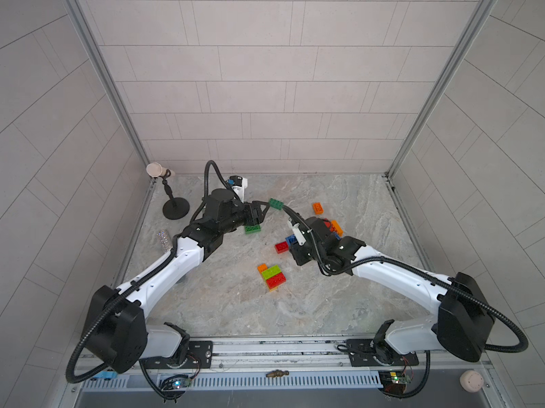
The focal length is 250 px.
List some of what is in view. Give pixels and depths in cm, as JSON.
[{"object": "brass fitting", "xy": [277, 373], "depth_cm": 69.4}, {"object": "metal corner frame post", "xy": [483, 9], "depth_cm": 71.9}, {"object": "left metal corner post", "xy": [75, 7], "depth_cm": 71.7}, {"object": "black microphone stand", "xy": [176, 208], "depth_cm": 106.6}, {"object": "beige round knob", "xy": [470, 380], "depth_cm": 67.4}, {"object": "small orange lego brick", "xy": [318, 210], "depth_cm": 106.4}]
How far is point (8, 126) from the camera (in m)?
0.56
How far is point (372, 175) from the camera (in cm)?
121.0
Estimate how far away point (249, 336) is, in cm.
77.9
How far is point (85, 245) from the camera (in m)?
0.79
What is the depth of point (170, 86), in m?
0.92
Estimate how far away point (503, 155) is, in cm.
68.6
